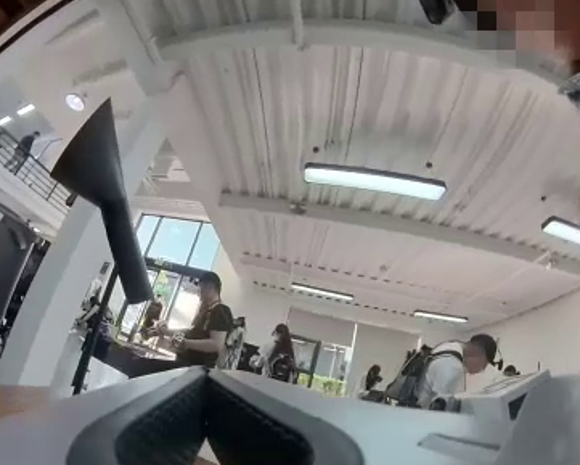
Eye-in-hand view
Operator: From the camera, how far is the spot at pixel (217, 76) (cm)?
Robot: 169 cm
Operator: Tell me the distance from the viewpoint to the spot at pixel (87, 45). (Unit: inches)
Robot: 131 in
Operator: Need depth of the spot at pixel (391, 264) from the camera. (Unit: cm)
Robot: 392 cm
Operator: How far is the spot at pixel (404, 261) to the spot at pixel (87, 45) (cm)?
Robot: 735 cm
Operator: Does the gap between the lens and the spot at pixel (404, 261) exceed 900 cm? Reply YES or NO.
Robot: NO
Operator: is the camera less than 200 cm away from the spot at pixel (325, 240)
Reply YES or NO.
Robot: NO
